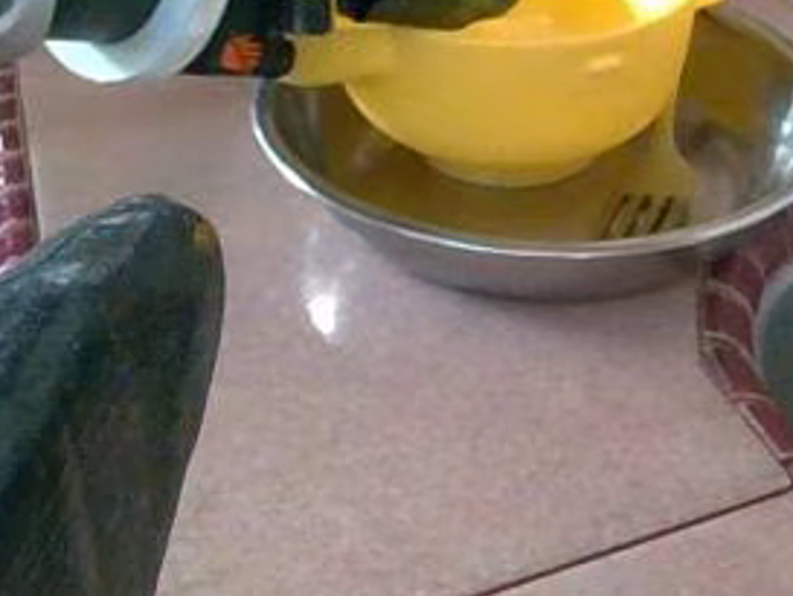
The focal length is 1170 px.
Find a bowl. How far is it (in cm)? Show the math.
Position in the image: (509, 103)
Endpoints: (320, 36), (682, 54)
Apparent span = √((682 − 320)² + (54 − 36)²) = 362 px
Physical span ≈ 9.7 cm
Depth = focal length × physical span / apparent span = 1170 × 9.7 / 362 = 31.4 cm
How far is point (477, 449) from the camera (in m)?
0.26
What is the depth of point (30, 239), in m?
0.32
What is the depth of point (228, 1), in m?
0.26
